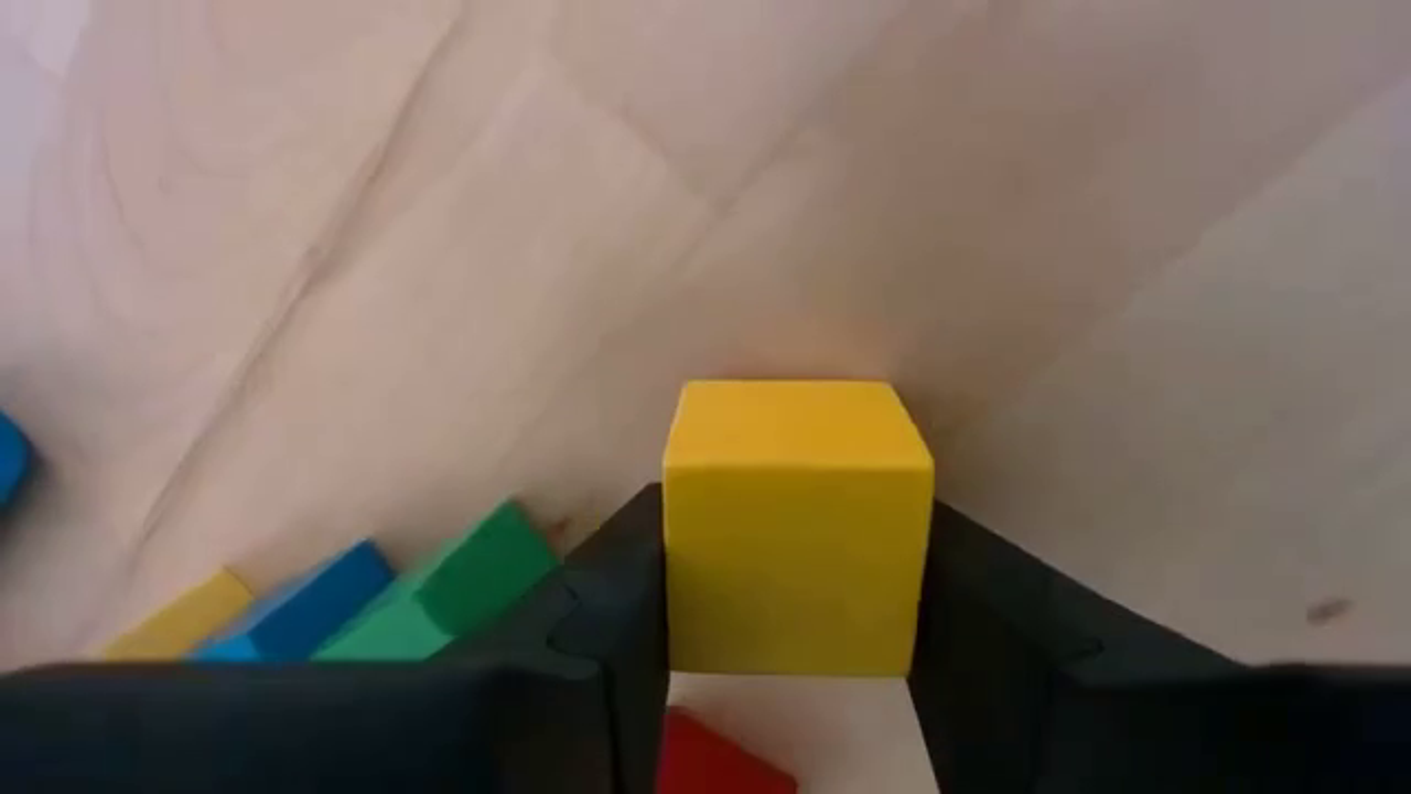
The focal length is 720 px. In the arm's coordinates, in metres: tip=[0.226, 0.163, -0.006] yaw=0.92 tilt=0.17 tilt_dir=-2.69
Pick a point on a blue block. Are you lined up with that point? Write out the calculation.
Blue block: at (305, 609)
Spot straight below the gripper: (777, 529)
Error right in the image ≈ -0.075 m
Error up in the image ≈ -0.014 m
Image right, in the arm's axes = (cos(yaw), sin(yaw)) = (cos(0.92), sin(0.92)) = (0.606, 0.796)
Image up, in the arm's axes = (-sin(yaw), cos(yaw)) = (-0.796, 0.606)
Move = error right × image right + error up × image up = -0.075 × (0.606, 0.796) + (-0.014) × (-0.796, 0.606) = (-0.034, -0.068) m
Target = tip + move = (0.226, 0.163) + (-0.034, -0.068) = (0.192, 0.095) m
Length of the move = √((-0.034)² + (-0.068)²) = 0.076 m
Lined up (within 0.02 m)? 0.076 ≥ 0.02, so no
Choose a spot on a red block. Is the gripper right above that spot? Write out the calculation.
Red block: at (713, 759)
Spot straight below the gripper: (777, 529)
Error right in the image ≈ -0.010 m
Error up in the image ≈ -0.043 m
Image right, in the arm's axes = (cos(yaw), sin(yaw)) = (cos(0.92), sin(0.92)) = (0.606, 0.796)
Image up, in the arm's axes = (-sin(yaw), cos(yaw)) = (-0.796, 0.606)
Move = error right × image right + error up × image up = -0.010 × (0.606, 0.796) + (-0.043) × (-0.796, 0.606) = (0.028, -0.034) m
Target = tip + move = (0.226, 0.163) + (0.028, -0.034) = (0.254, 0.129) m
Length of the move = √(0.028² + (-0.034)²) = 0.044 m
Lined up (within 0.02 m)? 0.044 ≥ 0.02, so no
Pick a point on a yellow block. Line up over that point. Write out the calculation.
Yellow block: at (796, 466)
Spot straight below the gripper: (777, 529)
Error right in the image ≈ 0.003 m
Error up in the image ≈ 0.020 m
Image right, in the arm's axes = (cos(yaw), sin(yaw)) = (cos(0.92), sin(0.92)) = (0.606, 0.796)
Image up, in the arm's axes = (-sin(yaw), cos(yaw)) = (-0.796, 0.606)
Move = error right × image right + error up × image up = 0.003 × (0.606, 0.796) + 0.020 × (-0.796, 0.606) = (-0.014, 0.015) m
Target = tip + move = (0.226, 0.163) + (-0.014, 0.015) = (0.212, 0.178) m
Length of the move = √((-0.014)² + 0.015²) = 0.021 m
Lined up already (within 0.02 m)? 0.021 ≥ 0.02, so no
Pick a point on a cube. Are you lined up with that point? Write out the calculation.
Cube: at (437, 605)
Spot straight below the gripper: (777, 529)
Error right in the image ≈ -0.046 m
Error up in the image ≈ -0.005 m
Image right, in the arm's axes = (cos(yaw), sin(yaw)) = (cos(0.92), sin(0.92)) = (0.606, 0.796)
Image up, in the arm's axes = (-sin(yaw), cos(yaw)) = (-0.796, 0.606)
Move = error right × image right + error up × image up = -0.046 × (0.606, 0.796) + (-0.005) × (-0.796, 0.606) = (-0.024, -0.040) m
Target = tip + move = (0.226, 0.163) + (-0.024, -0.040) = (0.202, 0.123) m
Length of the move = √((-0.024)² + (-0.040)²) = 0.047 m
Lined up (within 0.02 m)? 0.047 ≥ 0.02, so no
